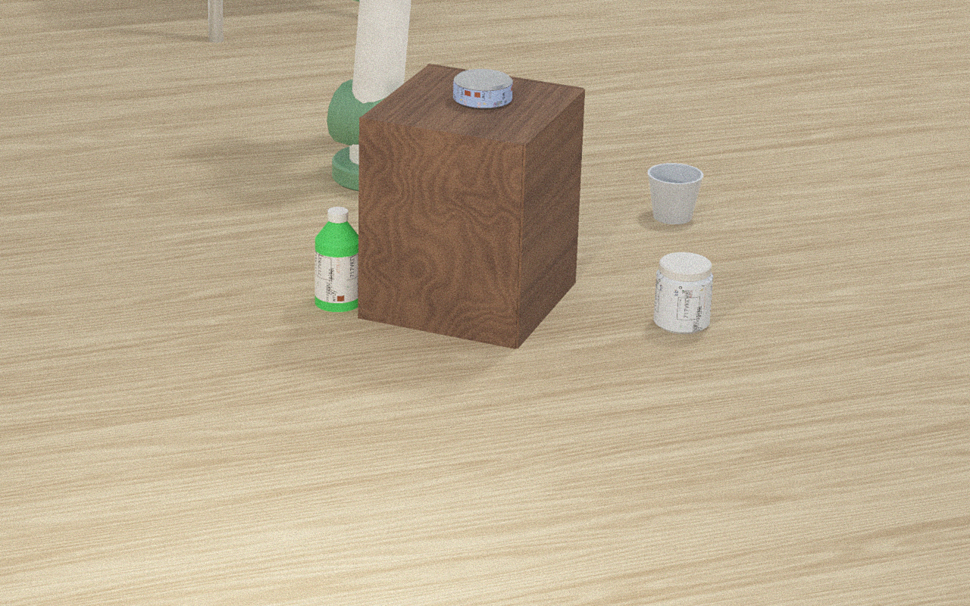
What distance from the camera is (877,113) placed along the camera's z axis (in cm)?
433.4

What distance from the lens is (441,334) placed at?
3437 millimetres

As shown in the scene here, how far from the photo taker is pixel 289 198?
3889 mm

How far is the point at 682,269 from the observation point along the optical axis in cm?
342.9

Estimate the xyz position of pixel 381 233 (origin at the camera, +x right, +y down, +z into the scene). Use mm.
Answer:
(-149, -100, 3408)

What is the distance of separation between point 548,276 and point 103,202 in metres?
0.813

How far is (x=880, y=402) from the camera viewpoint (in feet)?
10.764

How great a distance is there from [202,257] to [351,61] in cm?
94.9

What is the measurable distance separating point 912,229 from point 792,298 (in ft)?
1.184

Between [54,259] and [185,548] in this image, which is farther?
[54,259]

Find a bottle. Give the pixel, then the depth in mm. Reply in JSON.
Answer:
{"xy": [336, 263], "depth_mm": 3463}

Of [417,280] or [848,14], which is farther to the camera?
[848,14]

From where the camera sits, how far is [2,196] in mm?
3860

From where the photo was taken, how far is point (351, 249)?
3462 mm

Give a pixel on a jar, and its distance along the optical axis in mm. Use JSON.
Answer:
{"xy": [683, 293], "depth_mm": 3428}

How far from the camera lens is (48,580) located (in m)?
2.801

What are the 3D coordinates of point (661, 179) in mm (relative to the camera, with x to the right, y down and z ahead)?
(289, -201, 3870)

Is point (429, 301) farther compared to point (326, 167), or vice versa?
point (326, 167)

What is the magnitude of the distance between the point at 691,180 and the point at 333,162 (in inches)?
23.51
